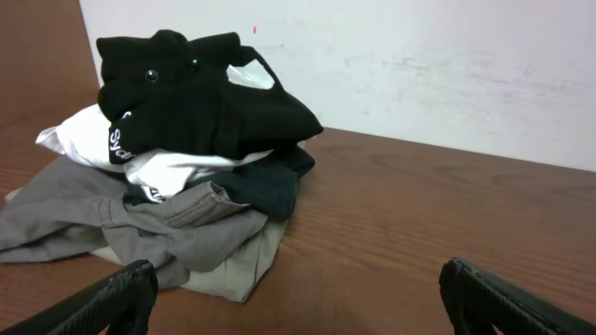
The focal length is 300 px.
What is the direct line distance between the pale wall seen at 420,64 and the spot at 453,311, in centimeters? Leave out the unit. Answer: 53.2
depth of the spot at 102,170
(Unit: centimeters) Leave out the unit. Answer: 30.1
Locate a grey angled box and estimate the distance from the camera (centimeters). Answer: grey angled box not visible
